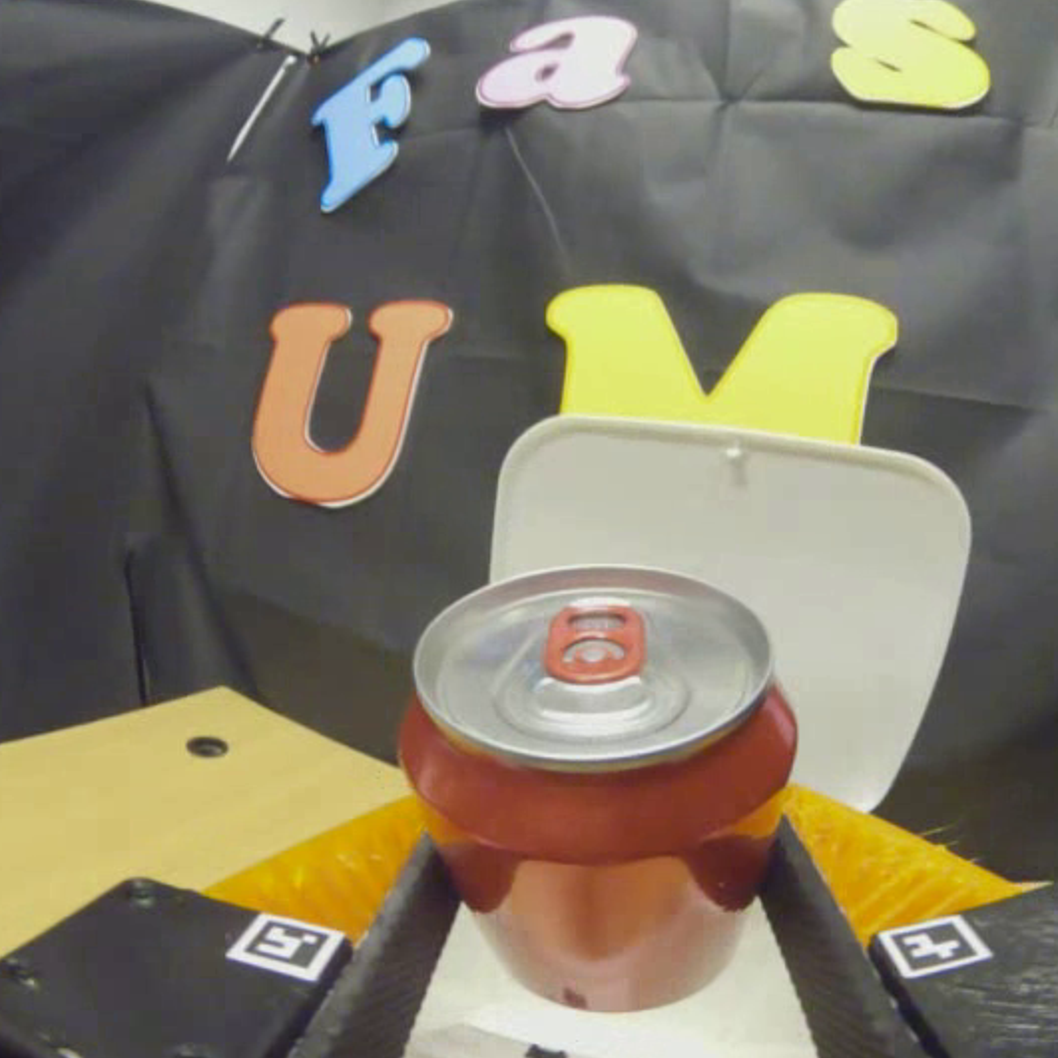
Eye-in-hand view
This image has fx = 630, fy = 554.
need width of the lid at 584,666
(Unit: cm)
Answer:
Approximately 5.5 cm.
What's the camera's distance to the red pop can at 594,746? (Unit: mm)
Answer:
Approximately 79 mm.
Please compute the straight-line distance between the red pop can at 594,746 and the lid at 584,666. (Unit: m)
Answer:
Approximately 0.017 m.
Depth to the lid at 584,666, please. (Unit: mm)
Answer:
Approximately 94 mm.
